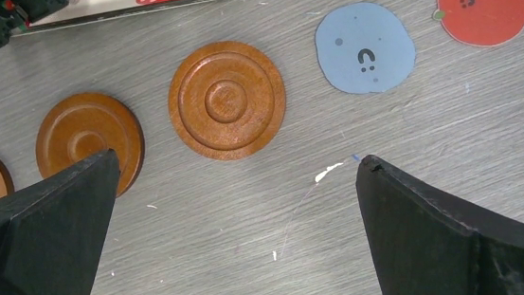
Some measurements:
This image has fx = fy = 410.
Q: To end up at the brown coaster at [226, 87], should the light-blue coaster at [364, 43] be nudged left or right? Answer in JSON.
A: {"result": "left"}
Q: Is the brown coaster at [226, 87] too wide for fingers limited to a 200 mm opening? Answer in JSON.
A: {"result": false}
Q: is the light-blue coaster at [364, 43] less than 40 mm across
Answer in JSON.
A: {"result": false}
